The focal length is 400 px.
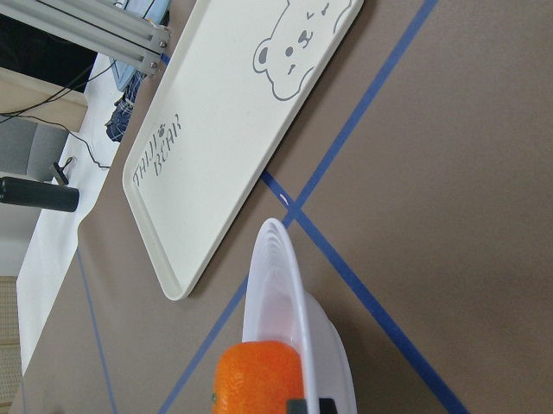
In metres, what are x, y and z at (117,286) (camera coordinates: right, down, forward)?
(-0.250, 0.127, 0.623)

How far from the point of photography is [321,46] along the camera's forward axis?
348 mm

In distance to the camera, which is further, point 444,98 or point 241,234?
point 241,234

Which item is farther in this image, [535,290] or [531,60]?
[531,60]

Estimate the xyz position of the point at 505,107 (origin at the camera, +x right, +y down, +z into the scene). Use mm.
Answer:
(134, -58, 235)

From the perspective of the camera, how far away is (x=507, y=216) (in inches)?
8.81

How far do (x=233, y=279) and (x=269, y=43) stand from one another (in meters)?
0.240

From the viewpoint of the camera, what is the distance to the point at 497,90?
0.240 metres

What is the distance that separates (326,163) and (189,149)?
22.5cm

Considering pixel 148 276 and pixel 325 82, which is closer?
pixel 325 82

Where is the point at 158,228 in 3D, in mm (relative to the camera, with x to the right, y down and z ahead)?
(-157, 30, 529)

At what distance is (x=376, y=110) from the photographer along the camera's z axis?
303 mm

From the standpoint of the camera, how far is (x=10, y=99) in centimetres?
96.3

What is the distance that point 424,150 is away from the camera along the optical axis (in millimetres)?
270

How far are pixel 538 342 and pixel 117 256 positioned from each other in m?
0.577

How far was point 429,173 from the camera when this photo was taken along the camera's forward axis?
265 millimetres

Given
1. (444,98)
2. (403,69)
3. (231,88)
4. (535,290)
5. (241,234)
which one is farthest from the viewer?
(231,88)

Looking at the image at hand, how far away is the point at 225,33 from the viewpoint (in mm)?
469

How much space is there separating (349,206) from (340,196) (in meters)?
0.013

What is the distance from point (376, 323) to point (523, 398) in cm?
9.2

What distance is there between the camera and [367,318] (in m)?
0.280

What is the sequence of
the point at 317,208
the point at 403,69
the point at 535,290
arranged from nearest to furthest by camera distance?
1. the point at 535,290
2. the point at 403,69
3. the point at 317,208

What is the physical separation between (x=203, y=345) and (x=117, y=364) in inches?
9.28
